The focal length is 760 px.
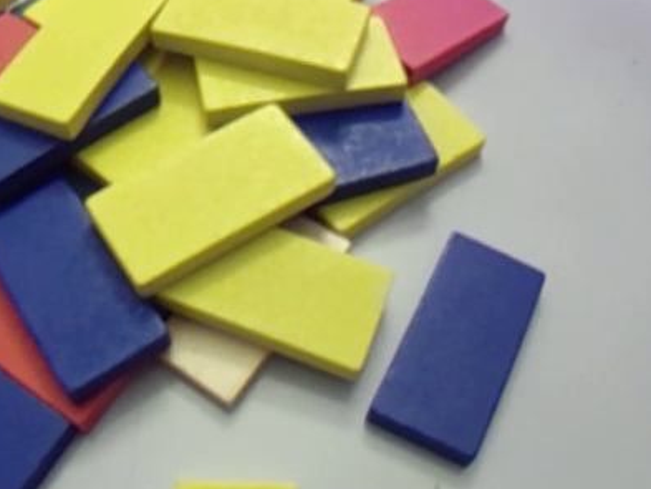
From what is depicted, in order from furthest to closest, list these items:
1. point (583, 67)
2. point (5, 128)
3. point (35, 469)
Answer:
point (583, 67)
point (5, 128)
point (35, 469)

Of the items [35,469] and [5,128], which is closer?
[35,469]

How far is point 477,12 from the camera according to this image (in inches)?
7.17

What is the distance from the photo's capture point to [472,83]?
0.178 metres

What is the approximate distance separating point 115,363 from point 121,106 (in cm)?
5.4

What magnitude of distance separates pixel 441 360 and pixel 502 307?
1.7 centimetres

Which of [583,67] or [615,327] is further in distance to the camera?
[583,67]

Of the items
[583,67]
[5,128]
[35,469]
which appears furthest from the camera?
[583,67]

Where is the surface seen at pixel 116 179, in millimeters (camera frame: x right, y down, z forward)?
(-41, -13, 144)

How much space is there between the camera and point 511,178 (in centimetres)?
16.4

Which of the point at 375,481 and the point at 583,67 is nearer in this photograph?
the point at 375,481

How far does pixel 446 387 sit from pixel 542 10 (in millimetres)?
116

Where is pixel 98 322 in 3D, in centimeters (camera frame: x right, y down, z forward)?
(-4.0, 1.3, 12.8)

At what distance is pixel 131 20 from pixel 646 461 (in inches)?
5.40

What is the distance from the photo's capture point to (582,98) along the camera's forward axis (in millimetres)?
179

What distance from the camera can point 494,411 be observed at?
13.2cm

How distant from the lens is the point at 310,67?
5.79 inches

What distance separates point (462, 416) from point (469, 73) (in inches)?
3.47

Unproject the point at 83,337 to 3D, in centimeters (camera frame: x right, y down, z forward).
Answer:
(-4.2, 1.6, 12.6)

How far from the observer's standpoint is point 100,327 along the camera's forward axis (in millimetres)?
127

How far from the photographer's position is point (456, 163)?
0.160 meters

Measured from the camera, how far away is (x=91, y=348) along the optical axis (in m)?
0.125

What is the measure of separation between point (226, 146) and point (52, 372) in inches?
2.08
